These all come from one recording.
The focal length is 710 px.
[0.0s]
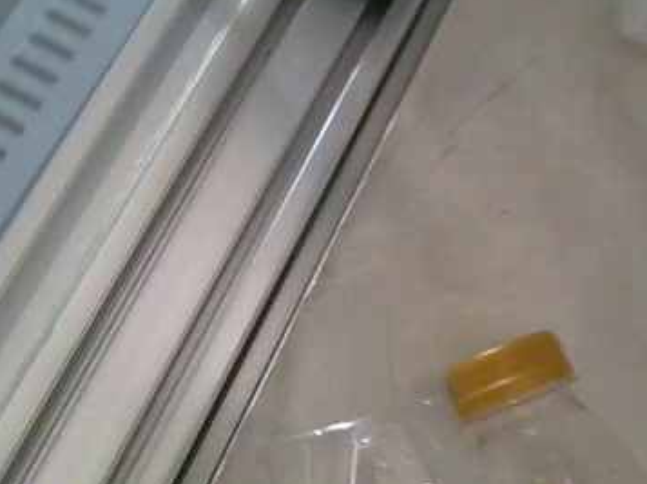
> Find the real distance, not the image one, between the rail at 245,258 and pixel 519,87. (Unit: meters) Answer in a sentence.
distance from the rail at 245,258 to pixel 519,87 is roughly 0.130 m
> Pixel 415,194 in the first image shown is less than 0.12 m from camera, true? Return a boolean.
false
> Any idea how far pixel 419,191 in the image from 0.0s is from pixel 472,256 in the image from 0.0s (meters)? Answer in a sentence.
In the real scene, pixel 419,191 in the image from 0.0s and pixel 472,256 in the image from 0.0s are separated by 0.031 m, point to point.
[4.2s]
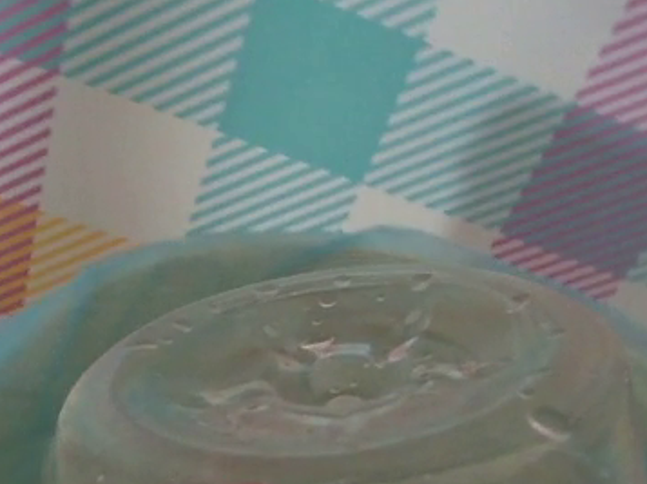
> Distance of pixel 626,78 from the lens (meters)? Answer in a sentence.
Pixel 626,78 has a depth from the camera of 0.372 m.
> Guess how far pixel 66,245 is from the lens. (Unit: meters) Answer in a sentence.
From the lens, pixel 66,245 is about 0.449 m away.
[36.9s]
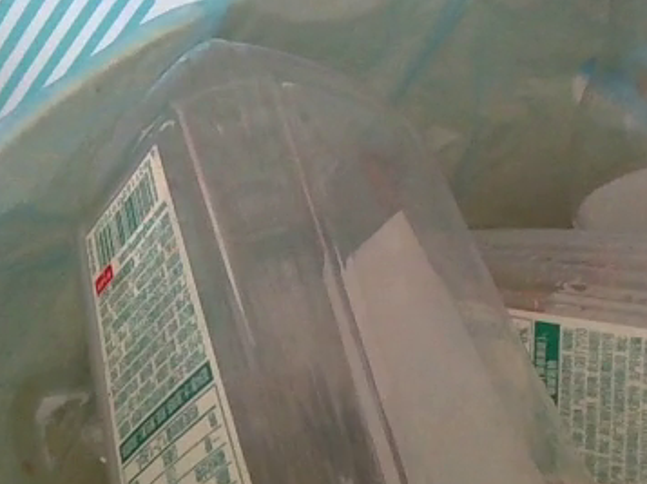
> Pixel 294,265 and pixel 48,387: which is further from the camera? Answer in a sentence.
When pixel 294,265 and pixel 48,387 are compared by camera distance, the farther is pixel 48,387.
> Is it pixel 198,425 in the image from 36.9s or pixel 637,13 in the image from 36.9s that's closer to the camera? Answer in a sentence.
Of pixel 198,425 in the image from 36.9s and pixel 637,13 in the image from 36.9s, the camera is closer to pixel 198,425 in the image from 36.9s.
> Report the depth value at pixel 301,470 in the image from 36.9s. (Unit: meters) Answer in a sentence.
From the look of it, pixel 301,470 in the image from 36.9s is 0.087 m from the camera.
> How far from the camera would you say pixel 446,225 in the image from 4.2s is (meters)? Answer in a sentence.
From where the picture was taken, pixel 446,225 in the image from 4.2s is about 0.424 m away.
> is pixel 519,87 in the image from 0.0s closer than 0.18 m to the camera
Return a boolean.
false
